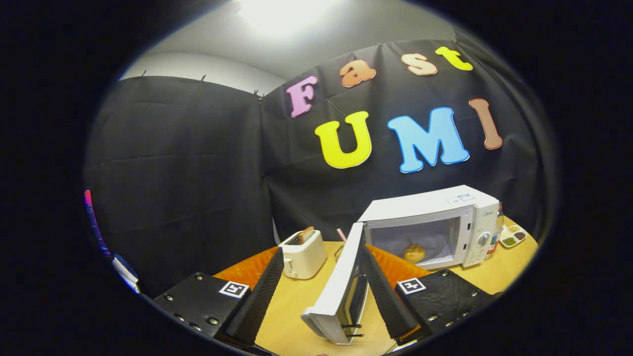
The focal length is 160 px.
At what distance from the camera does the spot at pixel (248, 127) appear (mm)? Roughly 968 millimeters.
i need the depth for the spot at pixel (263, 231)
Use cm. Roughly 94.5 centimeters.
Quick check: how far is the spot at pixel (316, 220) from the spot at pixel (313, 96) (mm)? Roughly 885 millimeters.
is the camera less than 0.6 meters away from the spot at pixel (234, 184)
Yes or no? No.
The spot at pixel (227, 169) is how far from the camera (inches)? Roughly 32.1 inches.
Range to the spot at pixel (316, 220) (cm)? Roughly 91.6 centimeters.
